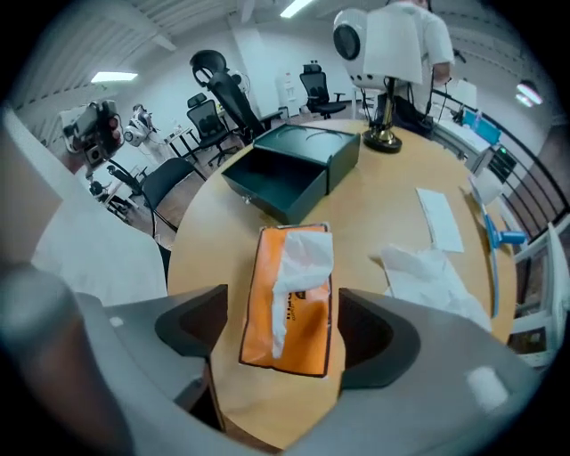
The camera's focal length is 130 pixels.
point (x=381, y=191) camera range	27.8 cm
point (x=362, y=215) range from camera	25.8 cm
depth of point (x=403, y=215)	23.5 cm
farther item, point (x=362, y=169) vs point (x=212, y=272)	Point (x=362, y=169)
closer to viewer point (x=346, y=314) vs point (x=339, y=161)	Point (x=346, y=314)
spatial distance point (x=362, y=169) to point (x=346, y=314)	37.7 cm
